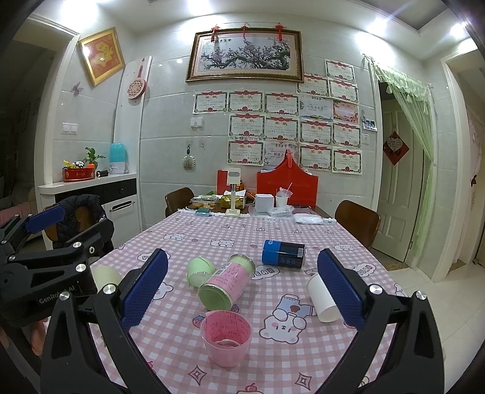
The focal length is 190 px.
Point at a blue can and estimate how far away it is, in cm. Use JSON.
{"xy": [283, 253], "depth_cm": 45.3}
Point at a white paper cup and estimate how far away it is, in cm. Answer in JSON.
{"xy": [323, 302], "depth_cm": 26.8}
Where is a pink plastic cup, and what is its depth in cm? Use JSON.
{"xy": [226, 336], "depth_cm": 23.1}
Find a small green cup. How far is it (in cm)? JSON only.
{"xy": [199, 271], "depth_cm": 35.8}
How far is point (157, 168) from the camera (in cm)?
150.5
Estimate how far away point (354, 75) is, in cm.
116.6
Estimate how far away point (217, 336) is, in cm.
22.4
